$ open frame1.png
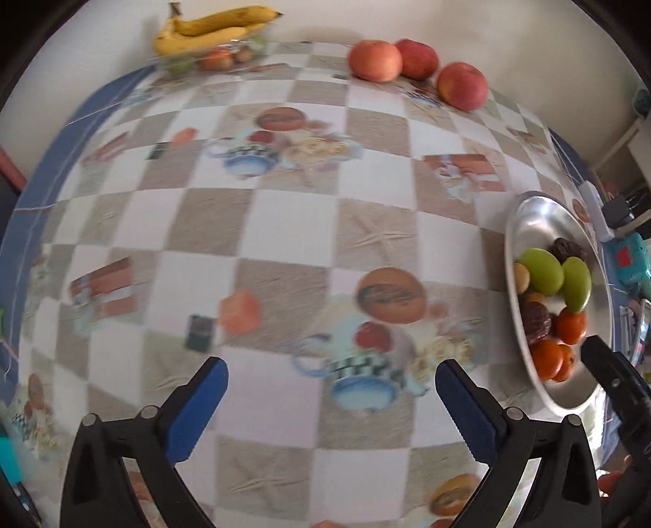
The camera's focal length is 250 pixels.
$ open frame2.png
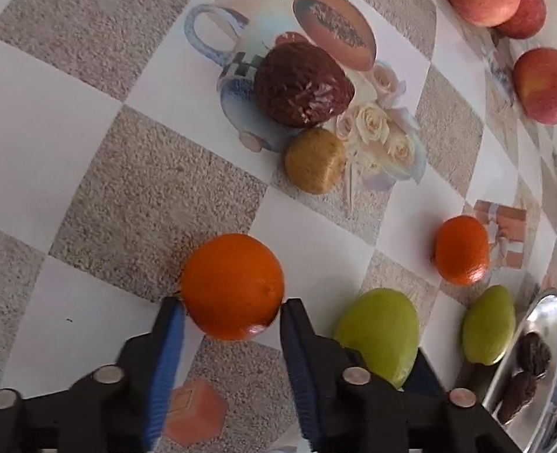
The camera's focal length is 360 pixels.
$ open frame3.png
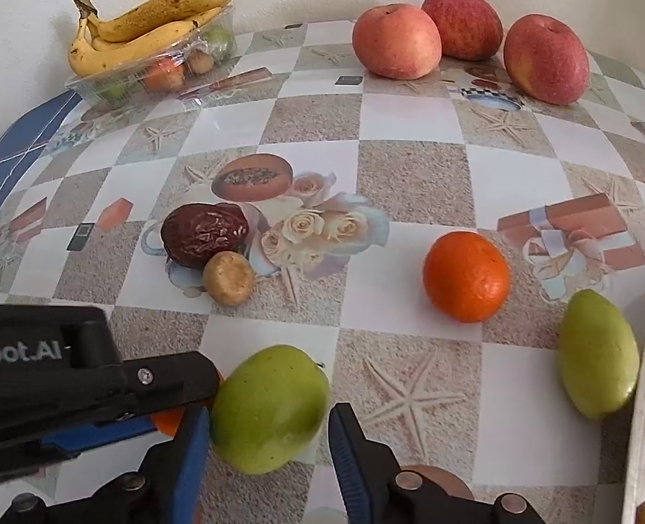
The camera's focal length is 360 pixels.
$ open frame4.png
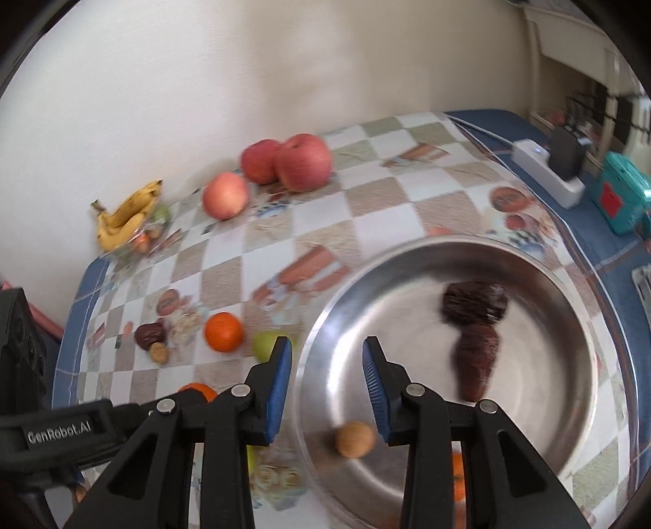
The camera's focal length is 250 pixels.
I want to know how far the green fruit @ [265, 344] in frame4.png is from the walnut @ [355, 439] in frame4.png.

9.6 cm

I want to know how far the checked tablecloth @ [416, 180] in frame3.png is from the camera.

19.8 cm

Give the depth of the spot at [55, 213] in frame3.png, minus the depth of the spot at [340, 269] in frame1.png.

7.4 cm

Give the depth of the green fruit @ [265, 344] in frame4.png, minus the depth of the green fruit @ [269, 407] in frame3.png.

7.8 cm

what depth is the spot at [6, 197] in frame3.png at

29.4 cm

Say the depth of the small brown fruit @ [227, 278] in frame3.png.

16.1 cm

